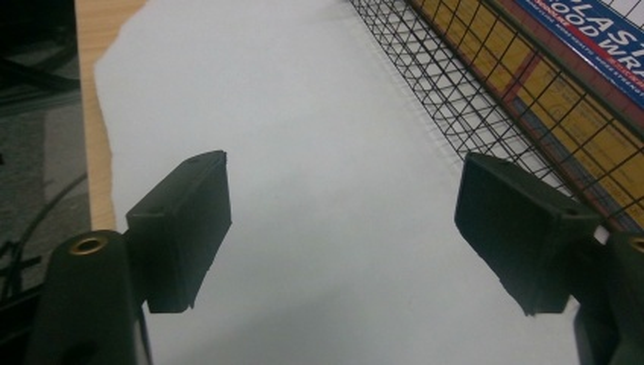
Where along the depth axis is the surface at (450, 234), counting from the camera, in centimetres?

16.8 cm

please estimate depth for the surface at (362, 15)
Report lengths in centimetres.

26.5 cm

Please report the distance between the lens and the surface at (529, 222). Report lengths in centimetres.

7.9 cm

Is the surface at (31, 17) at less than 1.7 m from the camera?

Yes

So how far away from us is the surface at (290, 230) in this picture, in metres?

0.163 m

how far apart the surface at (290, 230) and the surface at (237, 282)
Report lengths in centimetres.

3.4 cm

